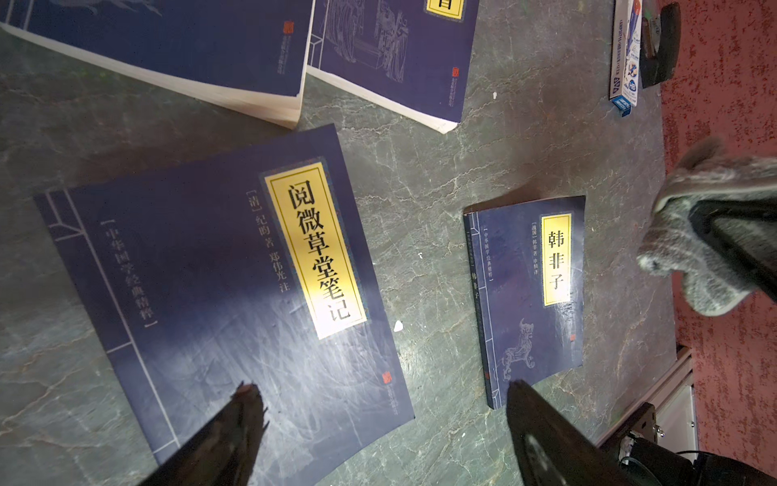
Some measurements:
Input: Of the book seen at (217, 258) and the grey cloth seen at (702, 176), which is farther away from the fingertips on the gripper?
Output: The grey cloth.
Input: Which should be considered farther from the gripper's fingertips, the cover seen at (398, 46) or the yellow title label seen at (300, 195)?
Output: The cover.
